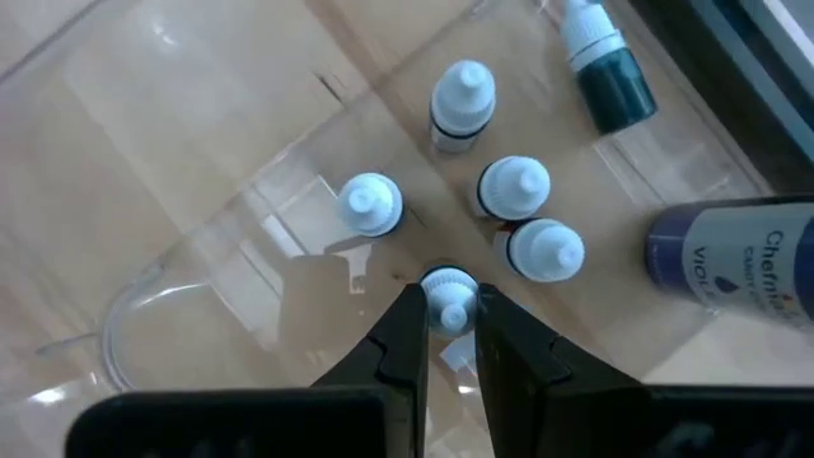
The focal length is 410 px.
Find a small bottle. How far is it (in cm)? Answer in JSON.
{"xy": [513, 188], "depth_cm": 10.3}
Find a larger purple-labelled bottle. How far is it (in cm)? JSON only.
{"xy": [728, 247], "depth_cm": 10.6}
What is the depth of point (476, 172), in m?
0.15
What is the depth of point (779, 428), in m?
0.04
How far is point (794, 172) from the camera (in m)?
0.14
